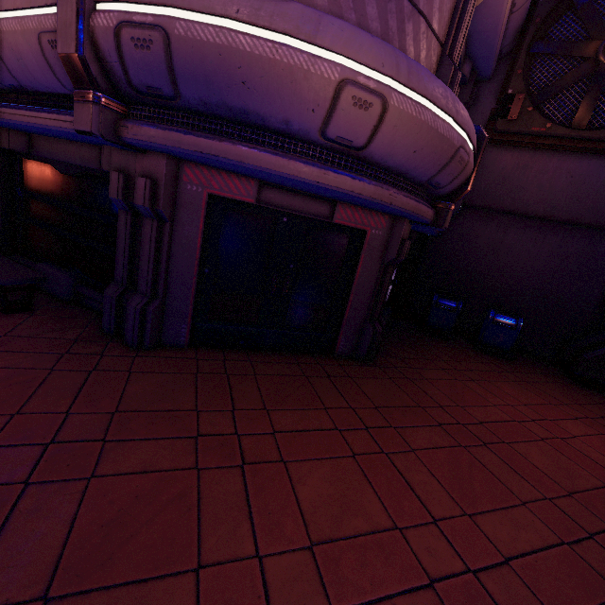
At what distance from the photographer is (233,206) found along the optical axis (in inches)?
189

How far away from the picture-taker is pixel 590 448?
195 inches

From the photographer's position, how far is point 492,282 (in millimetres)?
9797

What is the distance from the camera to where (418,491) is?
10.8 ft

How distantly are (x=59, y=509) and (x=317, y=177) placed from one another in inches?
159

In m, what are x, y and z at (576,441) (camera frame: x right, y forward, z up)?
(4.57, 5.05, -2.33)

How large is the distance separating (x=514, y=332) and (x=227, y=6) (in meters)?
9.80

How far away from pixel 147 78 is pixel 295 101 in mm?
1651

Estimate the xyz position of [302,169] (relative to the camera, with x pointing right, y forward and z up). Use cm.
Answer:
(1, 370, 162)

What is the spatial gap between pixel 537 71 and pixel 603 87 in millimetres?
1614

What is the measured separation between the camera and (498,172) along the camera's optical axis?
30.5 ft

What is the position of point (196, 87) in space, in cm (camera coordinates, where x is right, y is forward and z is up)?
(-115, 326, 232)

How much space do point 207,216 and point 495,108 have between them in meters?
9.62

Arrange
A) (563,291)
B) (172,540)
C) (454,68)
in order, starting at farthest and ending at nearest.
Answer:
(563,291) > (454,68) > (172,540)

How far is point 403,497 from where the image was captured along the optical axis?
316 centimetres

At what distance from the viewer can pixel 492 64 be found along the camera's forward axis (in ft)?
27.3

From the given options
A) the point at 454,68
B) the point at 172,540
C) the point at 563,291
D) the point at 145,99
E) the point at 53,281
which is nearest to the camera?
the point at 172,540

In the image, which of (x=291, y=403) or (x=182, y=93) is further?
(x=291, y=403)

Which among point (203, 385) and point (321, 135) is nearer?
point (321, 135)

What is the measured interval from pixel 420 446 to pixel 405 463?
499mm

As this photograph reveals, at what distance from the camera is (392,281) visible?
9727 mm

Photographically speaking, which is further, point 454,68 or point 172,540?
point 454,68

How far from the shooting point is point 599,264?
28.2 feet
